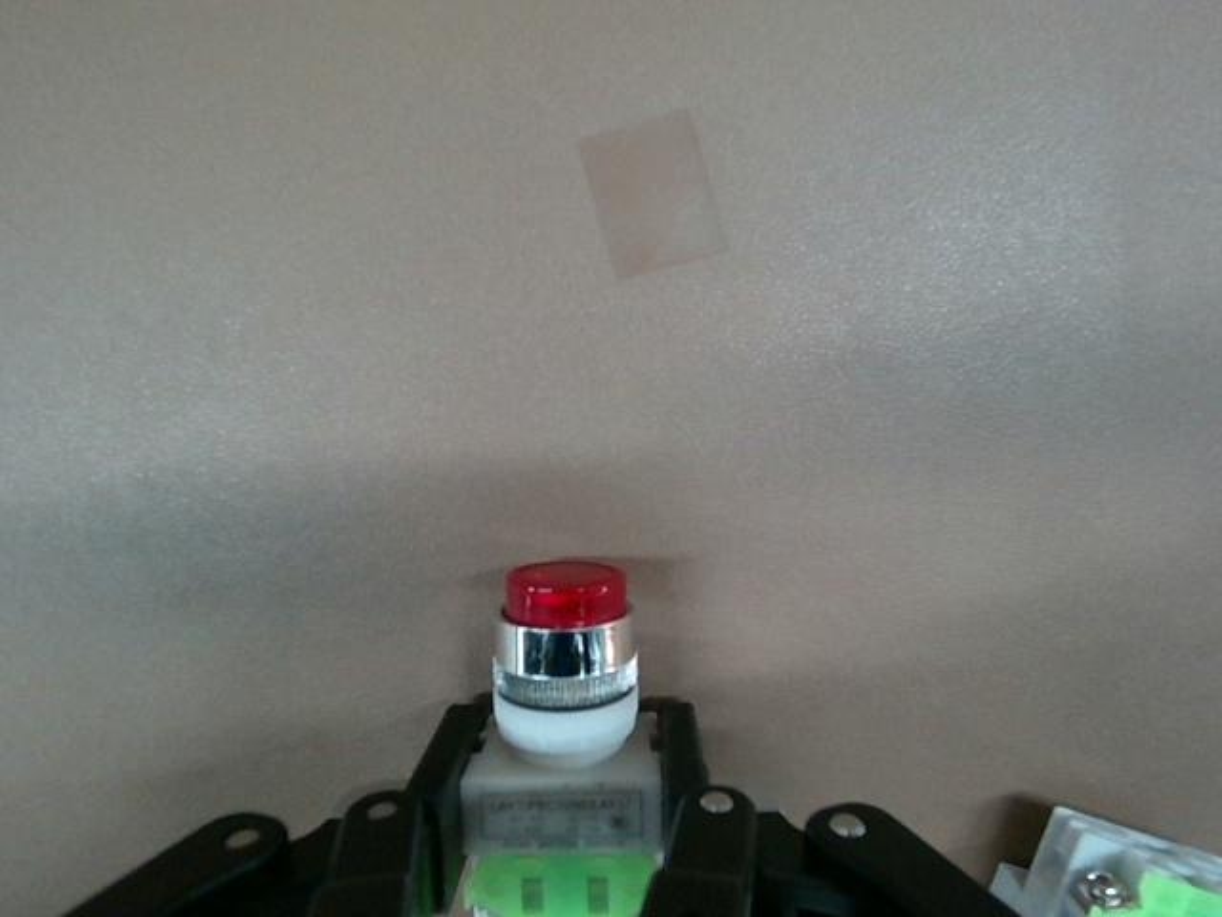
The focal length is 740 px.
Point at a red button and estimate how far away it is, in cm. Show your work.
Pixel: (566, 595)
Edge pixels: (506, 595), (627, 595)
Size in the image = 627 - 506 = 121 px
Real size ≈ 2.3 cm
Distance from the camera = focal length · real size / size in the image = 740 · 2.3 / 121 = 14.1 cm
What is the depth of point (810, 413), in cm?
15.3
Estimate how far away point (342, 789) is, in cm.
16.1
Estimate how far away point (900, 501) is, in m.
0.155
